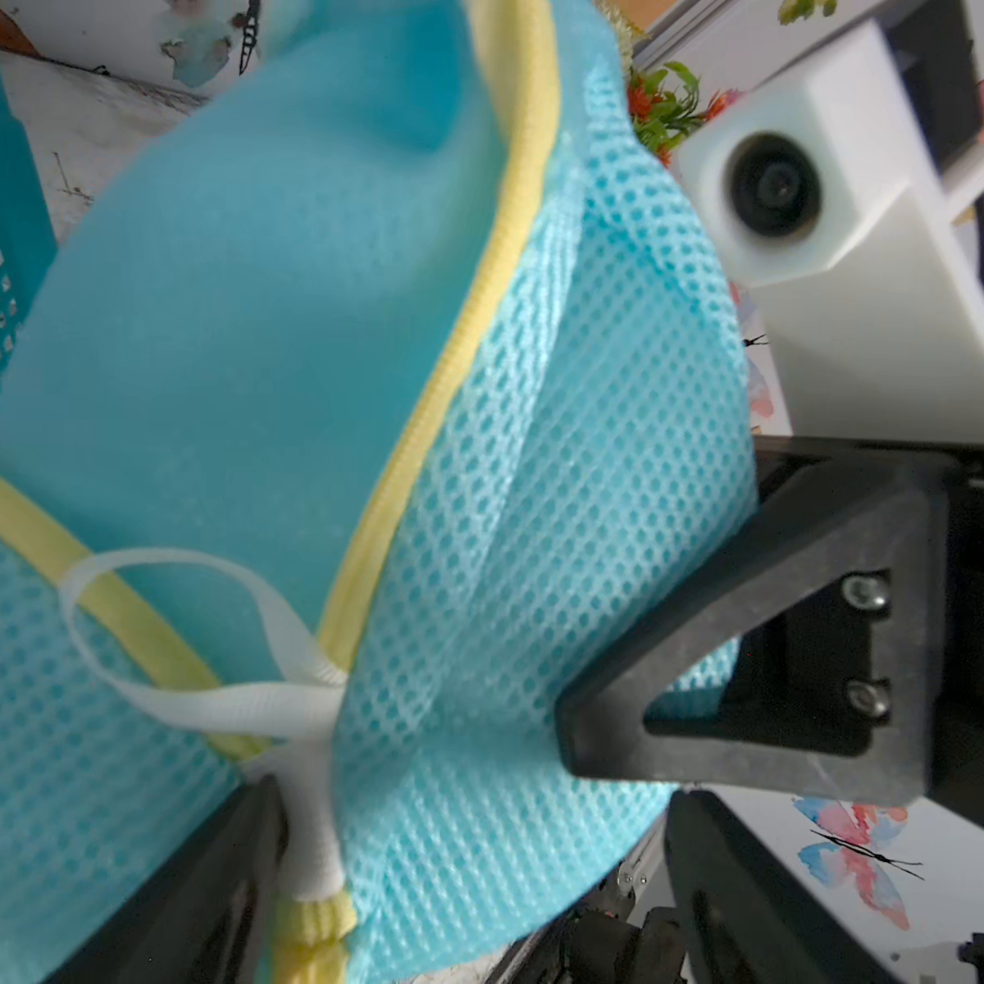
To line the gripper up with the white ribbon, it needs to move 2.3 centimeters to the left.
The fingertips would draw even with the laundry bag at 389,230 after a forward move of 2.9 centimeters.
Measured against the claw, the laundry bag at 389,230 lies left.
